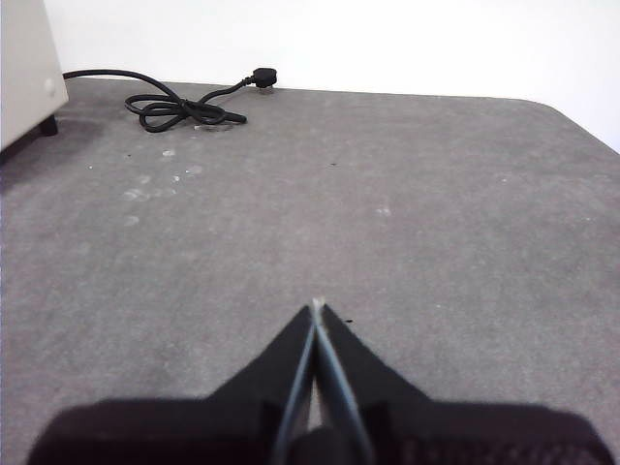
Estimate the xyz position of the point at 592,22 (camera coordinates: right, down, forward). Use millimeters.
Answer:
(423, -322, 672)

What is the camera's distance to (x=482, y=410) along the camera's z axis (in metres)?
0.06

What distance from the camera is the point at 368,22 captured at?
2.206ft

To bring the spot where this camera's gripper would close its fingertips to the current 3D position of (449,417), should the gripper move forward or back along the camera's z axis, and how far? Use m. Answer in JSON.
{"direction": "back", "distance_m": 0.078}

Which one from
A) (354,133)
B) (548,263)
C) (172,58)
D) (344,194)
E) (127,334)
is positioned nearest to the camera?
(127,334)

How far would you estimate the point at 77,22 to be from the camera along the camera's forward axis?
2.179 ft

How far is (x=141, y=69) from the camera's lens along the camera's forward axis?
70.6 centimetres

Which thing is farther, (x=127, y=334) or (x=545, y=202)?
(x=545, y=202)

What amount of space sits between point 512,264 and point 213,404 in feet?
1.14

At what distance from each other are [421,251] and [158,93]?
491 mm

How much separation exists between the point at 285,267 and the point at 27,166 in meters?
0.30

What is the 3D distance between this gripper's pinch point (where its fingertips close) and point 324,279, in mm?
193

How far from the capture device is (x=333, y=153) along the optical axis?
20.36 inches

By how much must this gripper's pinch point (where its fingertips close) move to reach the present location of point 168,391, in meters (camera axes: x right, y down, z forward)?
(-0.081, 0.062, 0.106)

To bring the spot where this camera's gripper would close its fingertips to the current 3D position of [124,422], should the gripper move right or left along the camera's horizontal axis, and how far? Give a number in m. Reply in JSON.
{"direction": "left", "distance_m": 0.023}

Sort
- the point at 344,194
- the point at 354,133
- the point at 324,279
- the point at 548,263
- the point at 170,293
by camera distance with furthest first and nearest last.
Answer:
the point at 354,133 > the point at 344,194 > the point at 548,263 > the point at 324,279 > the point at 170,293

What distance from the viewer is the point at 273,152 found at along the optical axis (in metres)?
0.51

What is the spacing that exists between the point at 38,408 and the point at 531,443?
0.25 metres

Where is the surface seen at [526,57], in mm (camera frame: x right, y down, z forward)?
(335, -279, 705)

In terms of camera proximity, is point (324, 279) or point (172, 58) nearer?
point (324, 279)

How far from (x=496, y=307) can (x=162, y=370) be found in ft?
0.74

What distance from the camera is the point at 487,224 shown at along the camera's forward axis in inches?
16.01

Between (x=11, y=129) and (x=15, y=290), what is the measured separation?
0.20 metres

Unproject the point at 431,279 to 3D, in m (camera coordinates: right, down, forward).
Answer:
(0.087, 0.037, 0.334)

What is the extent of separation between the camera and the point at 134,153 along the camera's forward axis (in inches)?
18.98

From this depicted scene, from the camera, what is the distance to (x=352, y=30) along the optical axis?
26.68 inches
